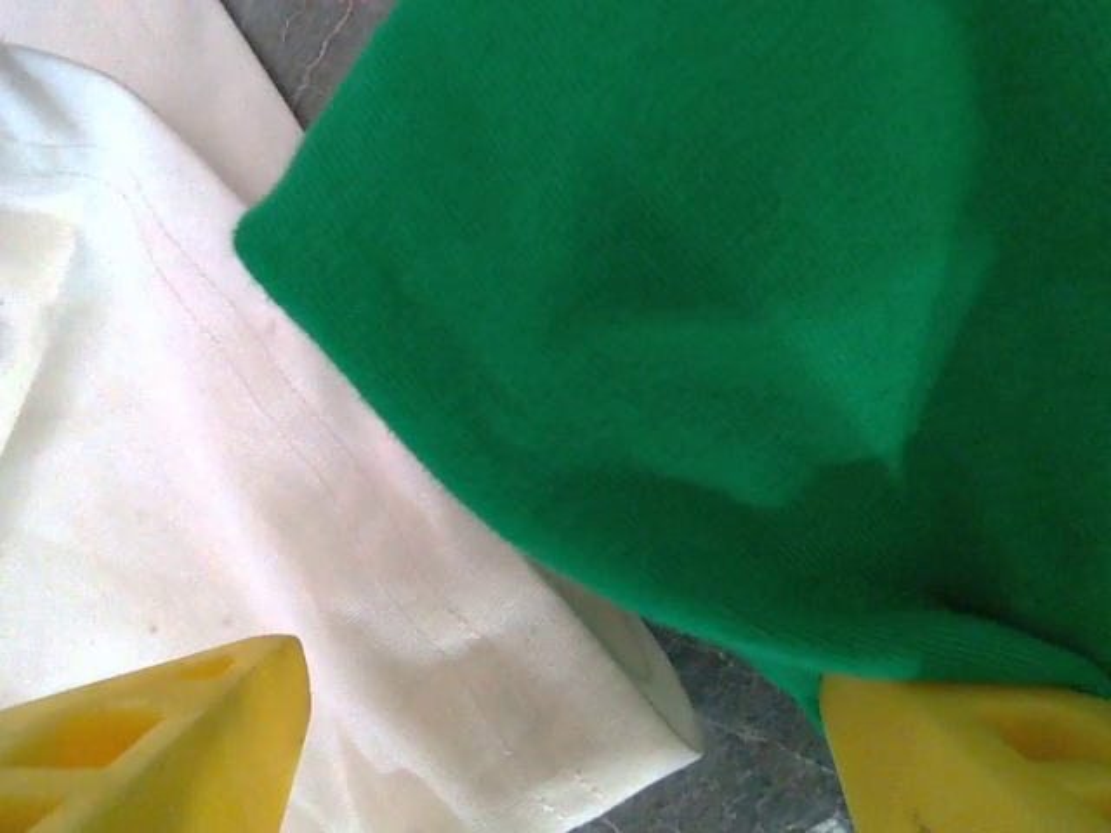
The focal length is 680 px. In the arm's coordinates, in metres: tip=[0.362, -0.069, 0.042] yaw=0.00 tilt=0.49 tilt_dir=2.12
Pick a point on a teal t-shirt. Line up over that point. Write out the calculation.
Teal t-shirt: at (792, 452)
Going straight down, the gripper lands at: (595, 619)
Gap right in the picture ≈ 0.029 m
Gap up in the picture ≈ 0.031 m
Picture right, in the arm's axes = (cos(yaw), sin(yaw)) = (cos(0.00), sin(0.00)) = (1.000, 0.000)
Picture up, in the arm's axes = (-sin(yaw), cos(yaw)) = (0.000, 1.000)
Move = gap right × picture right + gap up × picture up = 0.029 × (1.000, 0.000) + 0.031 × (0.000, 1.000) = (0.029, 0.031) m
Target = tip + move = (0.362, -0.069) + (0.029, 0.031) = (0.391, -0.038) m
Distance to move = √(0.029² + 0.031²) = 0.042 m
Lined up already (within 0.02 m)? 0.042 ≥ 0.02, so no
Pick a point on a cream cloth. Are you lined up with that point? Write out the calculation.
Cream cloth: at (205, 493)
Going straight down, the gripper lands at: (595, 619)
Gap right in the picture ≈ -0.081 m
Gap up in the picture ≈ 0.017 m
Picture right, in the arm's axes = (cos(yaw), sin(yaw)) = (cos(0.00), sin(0.00)) = (1.000, 0.000)
Picture up, in the arm's axes = (-sin(yaw), cos(yaw)) = (0.000, 1.000)
Move = gap right × picture right + gap up × picture up = -0.081 × (1.000, 0.000) + 0.017 × (0.000, 1.000) = (-0.081, 0.017) m
Target = tip + move = (0.362, -0.069) + (-0.081, 0.017) = (0.281, -0.052) m
Distance to move = √((-0.081)² + 0.017²) = 0.083 m
Lined up (within 0.02 m)? 0.083 ≥ 0.02, so no
